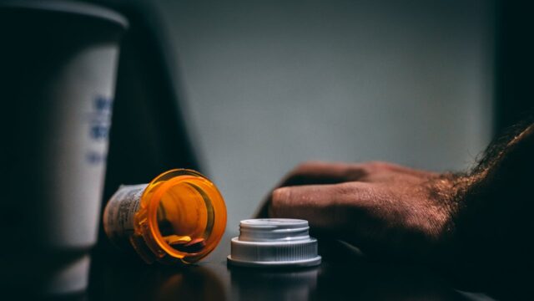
| approx. length of the white bottle cap | 0.037 meters. |
| width of the tipped-over pill bottle at column 168, row 217 | 0.041 meters. |
| depth of the white bottle cap | 0.381 meters. |
| range to the tipped-over pill bottle at column 168, row 217 | 0.417 meters. |
